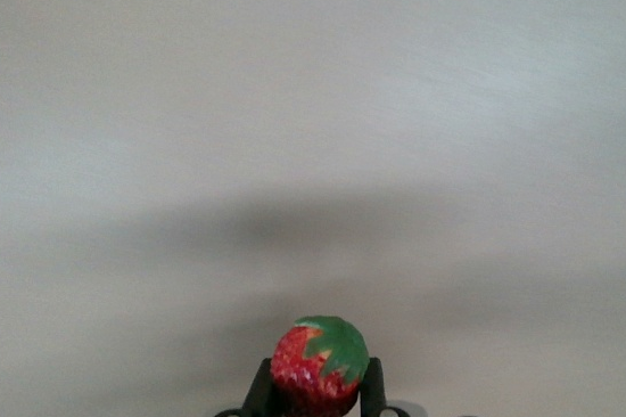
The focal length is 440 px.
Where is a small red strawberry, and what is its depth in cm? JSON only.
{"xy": [320, 359], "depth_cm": 13.7}
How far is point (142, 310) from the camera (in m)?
0.240
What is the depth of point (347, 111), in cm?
21.6
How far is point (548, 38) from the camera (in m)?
0.206
